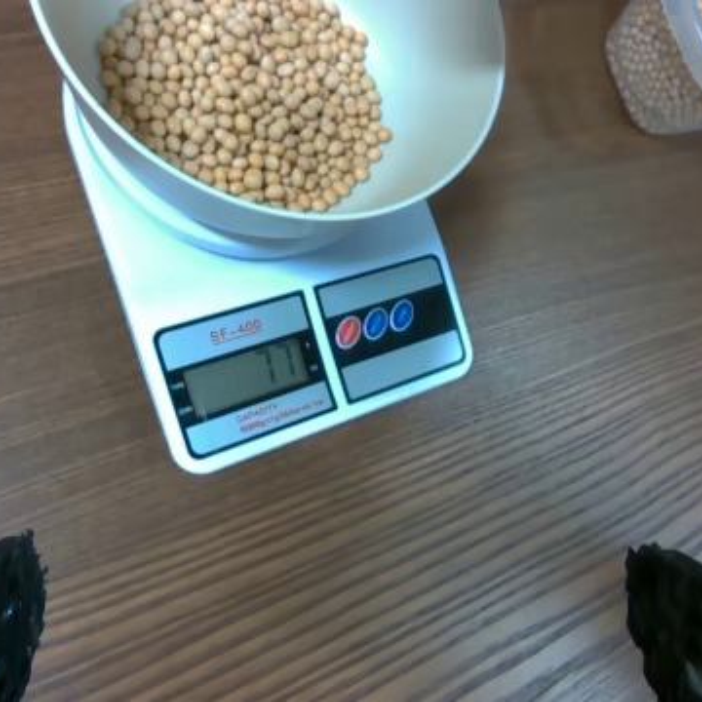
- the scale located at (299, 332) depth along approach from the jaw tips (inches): 7
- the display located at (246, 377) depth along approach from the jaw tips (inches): 7
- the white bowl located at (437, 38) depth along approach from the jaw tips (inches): 9
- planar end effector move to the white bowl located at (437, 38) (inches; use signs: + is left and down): -1, -3
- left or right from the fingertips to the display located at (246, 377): left
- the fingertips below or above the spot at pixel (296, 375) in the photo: below
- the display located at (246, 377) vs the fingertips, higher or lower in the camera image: higher
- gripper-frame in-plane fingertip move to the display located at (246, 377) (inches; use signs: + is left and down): +2, +2
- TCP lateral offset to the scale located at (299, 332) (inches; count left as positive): +1
